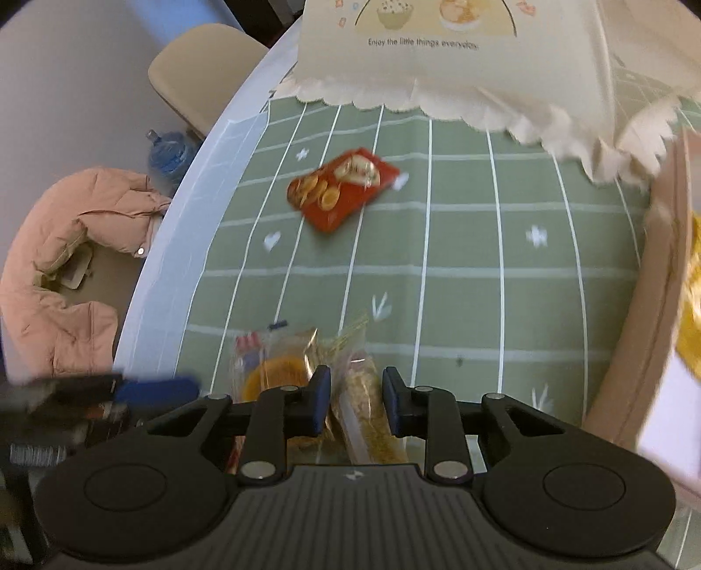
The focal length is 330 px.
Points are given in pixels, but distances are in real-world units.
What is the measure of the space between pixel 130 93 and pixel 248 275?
6.953 feet

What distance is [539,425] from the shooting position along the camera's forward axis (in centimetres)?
7.5

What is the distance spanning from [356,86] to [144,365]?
351 mm

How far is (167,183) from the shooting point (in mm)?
1574

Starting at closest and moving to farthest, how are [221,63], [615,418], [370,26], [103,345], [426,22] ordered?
[615,418] < [426,22] < [370,26] < [103,345] < [221,63]

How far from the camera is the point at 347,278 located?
215mm

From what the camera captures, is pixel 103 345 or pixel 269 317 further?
pixel 103 345

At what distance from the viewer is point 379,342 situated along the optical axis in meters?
0.192

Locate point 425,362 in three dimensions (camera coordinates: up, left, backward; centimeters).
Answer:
(-3.7, -4.0, -17.9)

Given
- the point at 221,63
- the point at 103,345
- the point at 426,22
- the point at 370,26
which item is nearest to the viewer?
the point at 426,22

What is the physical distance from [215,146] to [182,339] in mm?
259

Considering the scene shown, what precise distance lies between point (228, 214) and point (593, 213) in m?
0.307

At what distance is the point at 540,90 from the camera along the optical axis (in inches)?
7.37

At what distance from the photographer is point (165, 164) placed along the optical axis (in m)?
1.499

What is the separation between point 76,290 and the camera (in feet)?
1.753

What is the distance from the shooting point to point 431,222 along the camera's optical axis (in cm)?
21.1

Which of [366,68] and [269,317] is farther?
[366,68]

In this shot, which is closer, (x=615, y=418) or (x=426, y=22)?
(x=615, y=418)

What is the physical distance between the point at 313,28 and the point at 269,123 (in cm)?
13.0

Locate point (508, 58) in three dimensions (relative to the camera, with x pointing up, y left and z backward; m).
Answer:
(0.191, -0.123, -0.188)

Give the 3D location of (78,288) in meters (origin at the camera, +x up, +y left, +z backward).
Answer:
(0.019, 0.622, -0.538)

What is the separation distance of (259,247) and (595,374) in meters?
0.254

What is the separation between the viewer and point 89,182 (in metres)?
0.506
